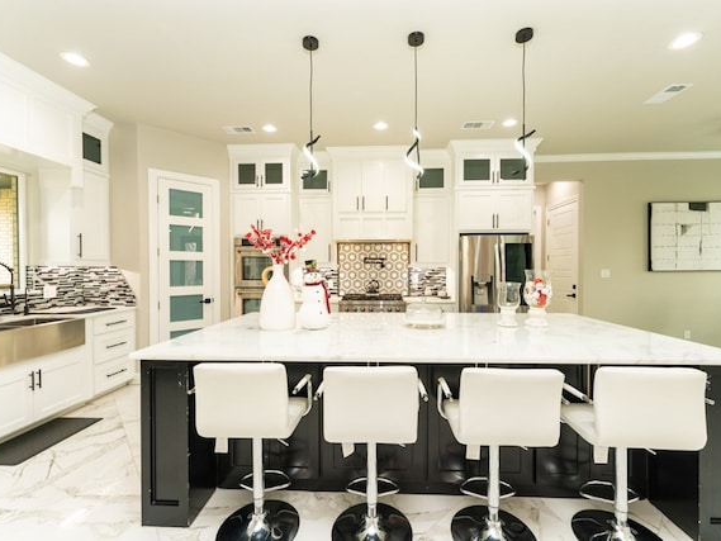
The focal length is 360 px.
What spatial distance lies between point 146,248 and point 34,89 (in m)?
1.58

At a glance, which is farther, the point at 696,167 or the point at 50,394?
the point at 696,167

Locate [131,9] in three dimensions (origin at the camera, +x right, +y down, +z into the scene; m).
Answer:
(-1.36, -1.55, 2.14)

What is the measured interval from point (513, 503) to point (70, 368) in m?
3.55

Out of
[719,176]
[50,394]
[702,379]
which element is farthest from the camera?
[719,176]

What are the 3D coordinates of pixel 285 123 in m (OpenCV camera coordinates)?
(-0.80, -1.57, 3.82)

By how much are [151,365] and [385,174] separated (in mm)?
3526

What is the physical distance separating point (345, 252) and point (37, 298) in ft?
10.7

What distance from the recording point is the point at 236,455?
2.12 m

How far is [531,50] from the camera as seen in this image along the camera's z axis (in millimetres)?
2470

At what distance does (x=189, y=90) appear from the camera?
10.2 feet

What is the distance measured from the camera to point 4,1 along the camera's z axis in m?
2.09

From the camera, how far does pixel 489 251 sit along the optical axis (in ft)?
14.0

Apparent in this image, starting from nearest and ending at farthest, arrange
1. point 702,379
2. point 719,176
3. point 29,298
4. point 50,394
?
point 702,379 < point 50,394 < point 29,298 < point 719,176

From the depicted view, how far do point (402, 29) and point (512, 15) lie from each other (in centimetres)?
67

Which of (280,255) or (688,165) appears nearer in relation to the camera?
(280,255)

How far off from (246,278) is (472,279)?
279 centimetres

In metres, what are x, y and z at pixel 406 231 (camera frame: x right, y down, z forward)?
(0.59, -0.50, 4.51)

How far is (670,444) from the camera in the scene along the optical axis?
1.37 metres

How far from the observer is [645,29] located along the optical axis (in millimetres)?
2249

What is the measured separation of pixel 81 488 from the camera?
7.01 ft

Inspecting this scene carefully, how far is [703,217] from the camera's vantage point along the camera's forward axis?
461cm

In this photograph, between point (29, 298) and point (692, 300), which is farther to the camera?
point (692, 300)
